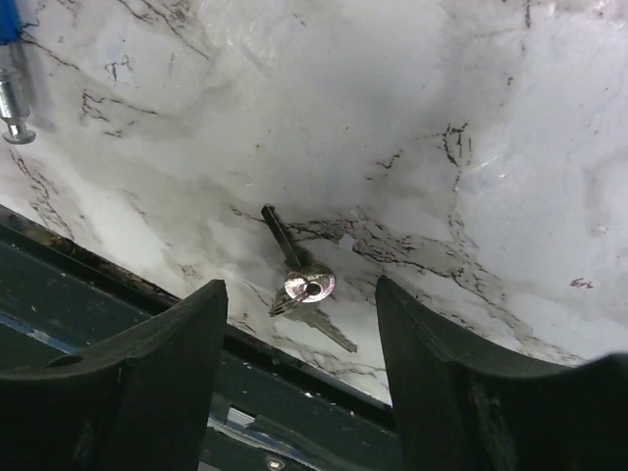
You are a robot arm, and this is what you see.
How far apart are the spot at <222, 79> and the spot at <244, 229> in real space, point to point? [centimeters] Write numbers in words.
five centimetres
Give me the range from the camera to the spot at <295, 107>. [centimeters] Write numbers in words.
twelve centimetres
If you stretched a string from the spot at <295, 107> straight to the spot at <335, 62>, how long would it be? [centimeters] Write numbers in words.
two centimetres
